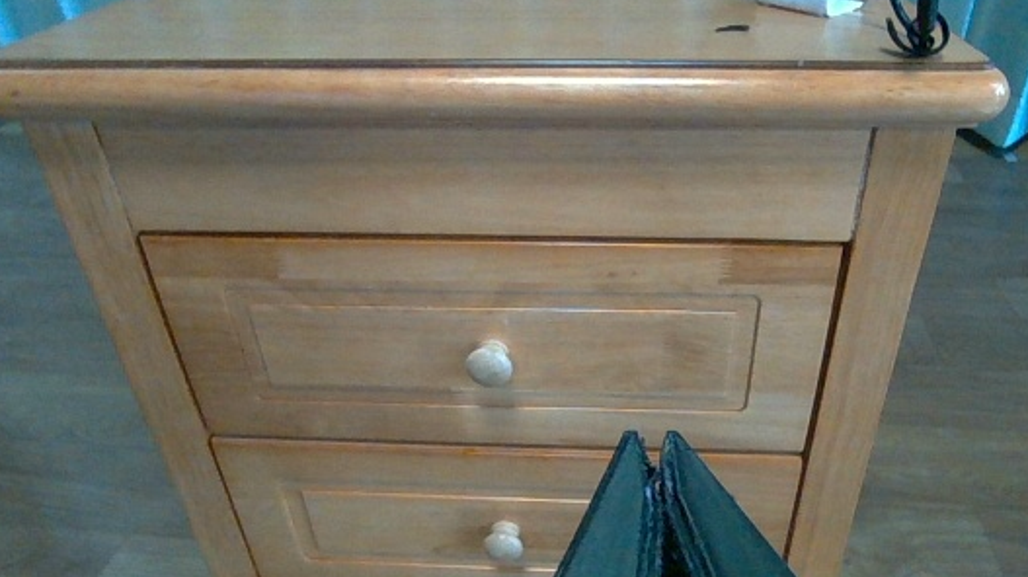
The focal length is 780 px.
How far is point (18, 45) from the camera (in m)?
0.380
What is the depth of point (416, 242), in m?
0.403
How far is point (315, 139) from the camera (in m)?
0.372
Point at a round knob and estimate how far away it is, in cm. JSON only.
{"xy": [486, 365], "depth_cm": 41.9}
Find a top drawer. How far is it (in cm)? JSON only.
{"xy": [309, 180], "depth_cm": 38.6}
